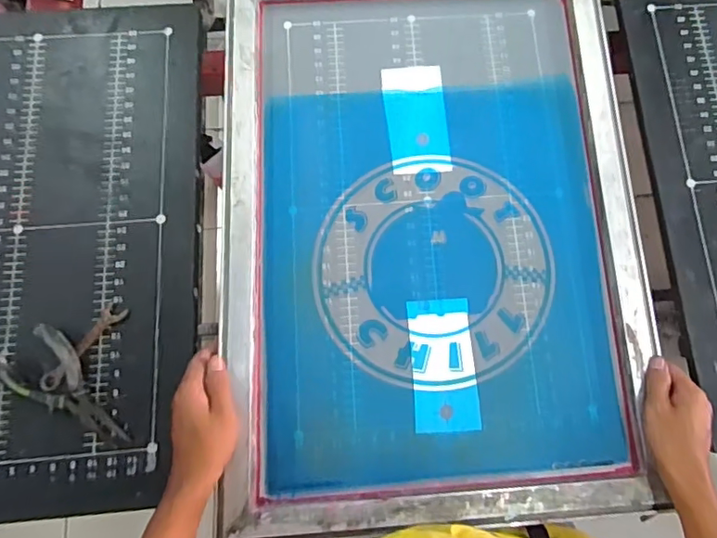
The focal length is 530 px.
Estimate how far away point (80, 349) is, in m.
0.57
